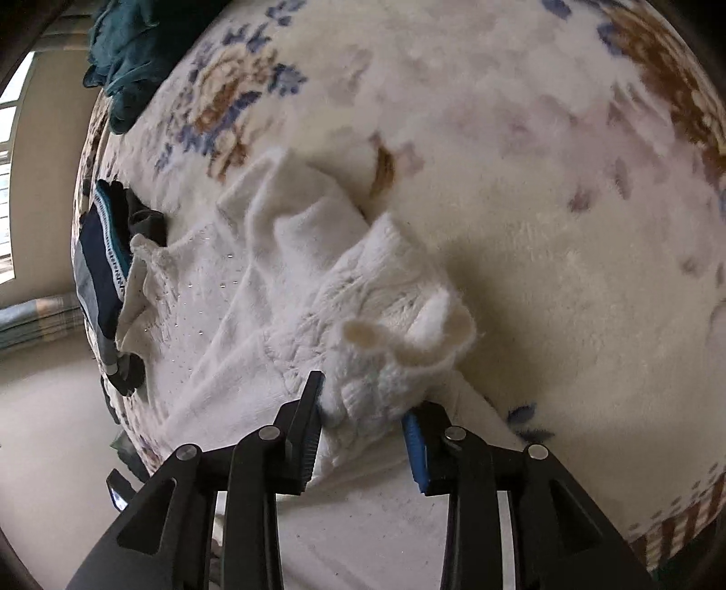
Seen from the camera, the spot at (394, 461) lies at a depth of 5.5 inches.
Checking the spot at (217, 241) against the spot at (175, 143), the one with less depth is the spot at (217, 241).
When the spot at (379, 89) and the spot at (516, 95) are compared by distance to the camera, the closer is the spot at (516, 95).
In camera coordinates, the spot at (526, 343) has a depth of 4.4 inches.
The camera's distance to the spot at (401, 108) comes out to 4.7 inches.
